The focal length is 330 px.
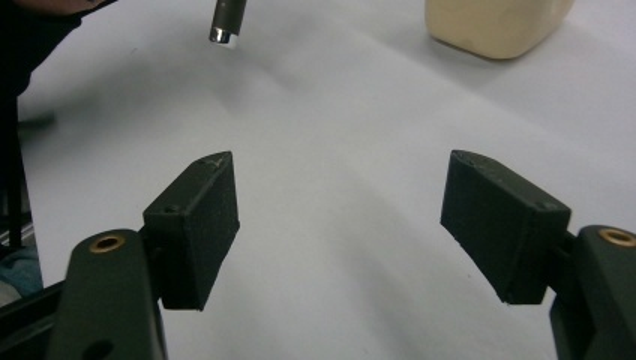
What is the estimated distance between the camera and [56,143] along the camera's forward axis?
0.280m

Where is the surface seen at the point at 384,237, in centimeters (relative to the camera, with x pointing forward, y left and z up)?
(17.3, -3.6, -3.1)

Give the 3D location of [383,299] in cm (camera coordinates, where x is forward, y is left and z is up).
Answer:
(15.5, -3.1, -5.7)

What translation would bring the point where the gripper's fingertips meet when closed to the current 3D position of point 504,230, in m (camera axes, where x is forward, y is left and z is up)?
(-0.034, -0.037, -0.006)

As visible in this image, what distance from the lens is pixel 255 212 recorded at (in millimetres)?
198

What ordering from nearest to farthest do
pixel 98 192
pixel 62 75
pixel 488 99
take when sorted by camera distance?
pixel 488 99
pixel 98 192
pixel 62 75

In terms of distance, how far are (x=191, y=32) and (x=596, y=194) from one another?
36.9cm

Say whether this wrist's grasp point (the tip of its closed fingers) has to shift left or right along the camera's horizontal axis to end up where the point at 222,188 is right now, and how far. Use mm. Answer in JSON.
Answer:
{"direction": "left", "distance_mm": 36}

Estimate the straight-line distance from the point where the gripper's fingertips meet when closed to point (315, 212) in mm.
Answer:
79

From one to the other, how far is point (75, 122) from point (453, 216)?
12.92 inches

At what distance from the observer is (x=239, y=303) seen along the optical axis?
16.7 centimetres

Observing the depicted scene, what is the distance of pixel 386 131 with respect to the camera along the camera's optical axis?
0.705 ft

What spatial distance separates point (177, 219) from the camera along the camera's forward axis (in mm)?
69

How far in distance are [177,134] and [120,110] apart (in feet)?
0.260

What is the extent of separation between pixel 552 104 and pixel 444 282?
138mm

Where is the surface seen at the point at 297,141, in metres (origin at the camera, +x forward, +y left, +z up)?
(0.225, 0.014, 0.026)

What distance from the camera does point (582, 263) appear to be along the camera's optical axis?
2.53 inches

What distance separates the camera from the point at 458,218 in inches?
3.90

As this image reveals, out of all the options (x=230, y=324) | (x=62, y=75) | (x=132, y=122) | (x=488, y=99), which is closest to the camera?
(x=230, y=324)

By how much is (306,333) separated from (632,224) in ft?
0.530

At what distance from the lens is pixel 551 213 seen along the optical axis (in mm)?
69

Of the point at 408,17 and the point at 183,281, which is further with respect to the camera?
the point at 408,17

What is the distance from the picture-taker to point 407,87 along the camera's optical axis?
235 mm

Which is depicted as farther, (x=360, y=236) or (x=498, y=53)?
(x=498, y=53)

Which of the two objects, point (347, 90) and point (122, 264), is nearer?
point (122, 264)

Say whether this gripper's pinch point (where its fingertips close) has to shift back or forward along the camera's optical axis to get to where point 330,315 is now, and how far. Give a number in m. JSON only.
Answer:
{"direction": "forward", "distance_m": 0.043}

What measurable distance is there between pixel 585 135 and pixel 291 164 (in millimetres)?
173
